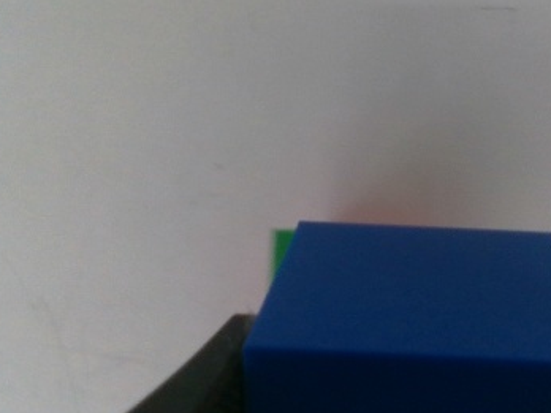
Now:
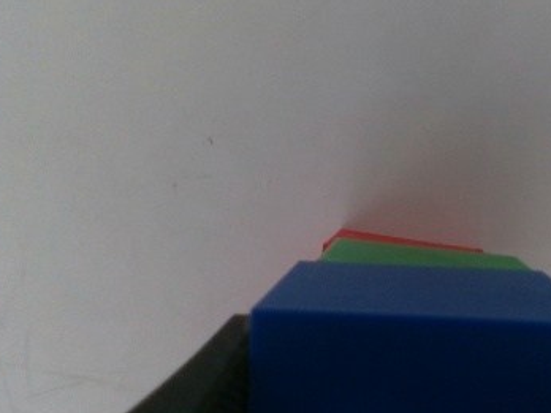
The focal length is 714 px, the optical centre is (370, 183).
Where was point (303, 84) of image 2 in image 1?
[291, 121]
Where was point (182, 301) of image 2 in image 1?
[202, 295]
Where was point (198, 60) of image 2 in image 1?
[210, 107]
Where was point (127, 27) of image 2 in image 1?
[156, 85]
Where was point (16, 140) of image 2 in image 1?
[74, 175]
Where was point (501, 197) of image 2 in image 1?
[450, 203]
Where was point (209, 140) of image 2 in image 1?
[220, 168]
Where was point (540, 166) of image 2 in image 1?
[481, 177]
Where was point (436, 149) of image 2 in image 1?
[397, 167]
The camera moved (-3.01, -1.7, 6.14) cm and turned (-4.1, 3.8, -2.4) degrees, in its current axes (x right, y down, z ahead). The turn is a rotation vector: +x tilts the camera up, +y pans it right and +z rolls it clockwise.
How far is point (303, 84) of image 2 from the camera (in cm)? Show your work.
Same point in image 1: (291, 121)
Lens distortion: small
With the camera's turn undone = (291, 121) rotated by (4.1, -3.8, 2.4) degrees = (246, 64)
Parallax in x = 246 - 303 = -57 px
Pixels from centre = 246 - 370 = -124 px
Depth = (focal length * move right - pixels from centre * move ahead) / parallax = (714 * (-3.01) - (-124) * 6.14) / (-57) = (-2149.14 - (-761.36)) / (-57) = -1387.78 / (-57) = 24.3 cm
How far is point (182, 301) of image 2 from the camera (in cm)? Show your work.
Same point in image 1: (202, 295)
Lens distortion: small
With the camera's turn undone = (202, 295) rotated by (4.1, -3.8, 2.4) degrees = (149, 237)
Parallax in y = 237 - 301 = -64 px
Pixels from centre = 237 - 183 = 54 px
Depth = (focal length * move down - pixels from centre * move ahead) / parallax = (714 * (-1.7) - 54 * 6.14) / (-64) = (-1213.8 - 331.56) / (-64) = -1545.36 / (-64) = 24.1 cm
